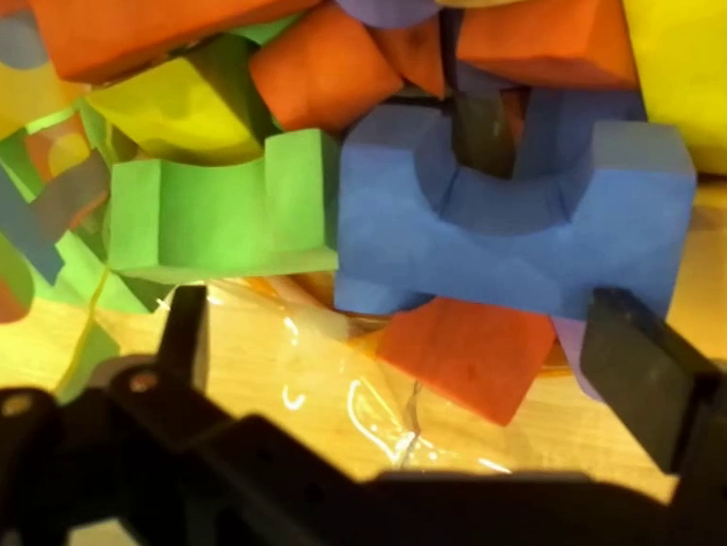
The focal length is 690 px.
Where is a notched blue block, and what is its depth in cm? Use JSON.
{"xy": [453, 232], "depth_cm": 16.9}
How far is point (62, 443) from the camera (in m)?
0.107
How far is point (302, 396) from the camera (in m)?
0.325
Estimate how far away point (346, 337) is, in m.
0.296
